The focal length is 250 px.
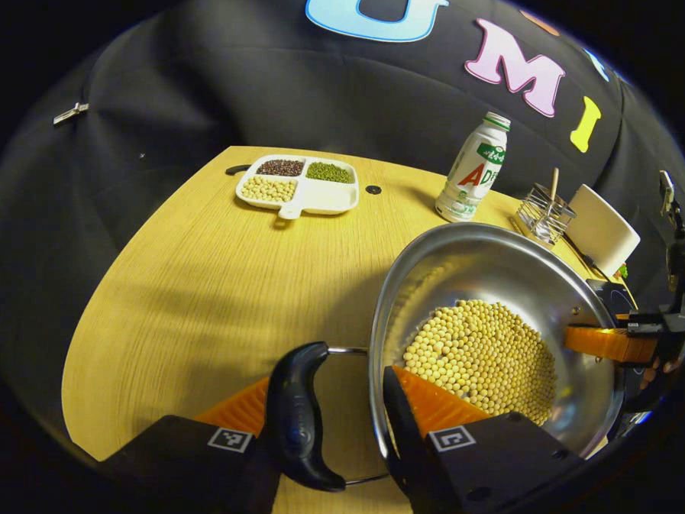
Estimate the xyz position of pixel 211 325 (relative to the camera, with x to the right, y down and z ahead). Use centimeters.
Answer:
(-10.1, 5.9, 16.2)

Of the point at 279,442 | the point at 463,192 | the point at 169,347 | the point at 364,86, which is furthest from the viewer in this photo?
the point at 364,86

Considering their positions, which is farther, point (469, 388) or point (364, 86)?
point (364, 86)

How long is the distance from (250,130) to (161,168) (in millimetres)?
258

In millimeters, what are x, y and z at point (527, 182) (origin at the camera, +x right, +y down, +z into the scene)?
(640, -304, 635)

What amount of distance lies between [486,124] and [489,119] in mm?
12

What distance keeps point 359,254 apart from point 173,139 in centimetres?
55.3

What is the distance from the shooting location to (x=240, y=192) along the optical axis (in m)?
0.273

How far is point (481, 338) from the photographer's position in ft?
0.606

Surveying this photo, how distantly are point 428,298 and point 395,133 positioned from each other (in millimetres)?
518

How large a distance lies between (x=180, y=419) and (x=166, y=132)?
642 millimetres

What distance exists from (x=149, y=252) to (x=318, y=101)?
1.577ft

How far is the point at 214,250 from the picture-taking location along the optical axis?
0.718ft

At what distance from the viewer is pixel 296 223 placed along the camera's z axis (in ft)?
0.900

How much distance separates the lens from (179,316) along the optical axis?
0.159 meters

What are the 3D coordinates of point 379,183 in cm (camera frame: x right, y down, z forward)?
(6.3, -14.4, 40.3)

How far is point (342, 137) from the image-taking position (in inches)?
20.47

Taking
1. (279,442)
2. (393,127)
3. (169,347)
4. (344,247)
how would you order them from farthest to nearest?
(393,127) → (344,247) → (169,347) → (279,442)

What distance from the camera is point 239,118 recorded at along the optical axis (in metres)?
0.426

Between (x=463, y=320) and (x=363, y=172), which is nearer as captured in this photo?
(x=463, y=320)

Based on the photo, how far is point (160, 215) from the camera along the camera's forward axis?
0.238 metres

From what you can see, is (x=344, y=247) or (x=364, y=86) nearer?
(x=344, y=247)

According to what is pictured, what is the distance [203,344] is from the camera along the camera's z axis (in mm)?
148
